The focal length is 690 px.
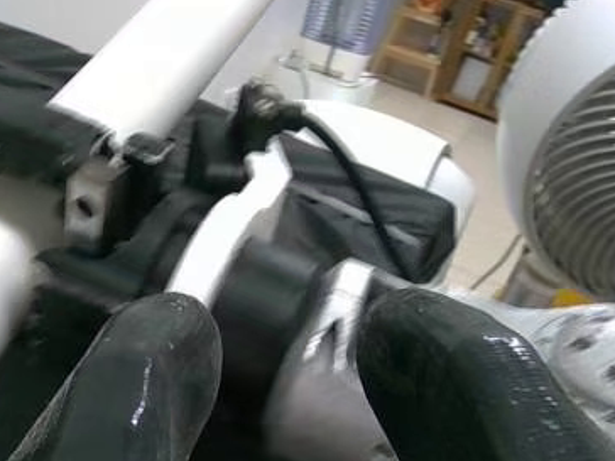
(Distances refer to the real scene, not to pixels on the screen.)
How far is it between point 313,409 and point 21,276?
0.08 meters

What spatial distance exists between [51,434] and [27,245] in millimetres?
121

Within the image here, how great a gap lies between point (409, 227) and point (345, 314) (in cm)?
31.8

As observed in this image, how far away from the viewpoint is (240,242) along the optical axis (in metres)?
0.18

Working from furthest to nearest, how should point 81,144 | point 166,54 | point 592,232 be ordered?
point 592,232 > point 166,54 > point 81,144

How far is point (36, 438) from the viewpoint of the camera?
0.06m

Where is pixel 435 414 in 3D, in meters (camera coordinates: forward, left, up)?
(0.077, -0.014, -0.021)

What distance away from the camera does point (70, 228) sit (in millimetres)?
169

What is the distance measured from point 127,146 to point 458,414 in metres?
0.13

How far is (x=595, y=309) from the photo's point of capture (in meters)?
0.18

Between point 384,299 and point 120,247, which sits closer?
point 384,299

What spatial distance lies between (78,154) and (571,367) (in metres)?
0.13

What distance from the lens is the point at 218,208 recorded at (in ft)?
0.59

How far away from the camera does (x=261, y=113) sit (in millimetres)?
220

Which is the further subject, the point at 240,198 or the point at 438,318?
the point at 240,198

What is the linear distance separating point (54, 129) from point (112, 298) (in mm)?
44

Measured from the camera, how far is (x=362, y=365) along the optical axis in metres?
0.10

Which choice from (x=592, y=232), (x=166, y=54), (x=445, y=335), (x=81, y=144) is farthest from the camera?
(x=592, y=232)

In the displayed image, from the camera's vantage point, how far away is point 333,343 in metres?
0.17

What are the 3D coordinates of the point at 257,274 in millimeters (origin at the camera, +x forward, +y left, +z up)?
(174, 13, -12)

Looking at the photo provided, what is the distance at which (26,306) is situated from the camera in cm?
17.1

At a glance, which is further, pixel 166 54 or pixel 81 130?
pixel 166 54

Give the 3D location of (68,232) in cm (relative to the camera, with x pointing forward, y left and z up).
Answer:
(17.1, 6.1, 0.0)
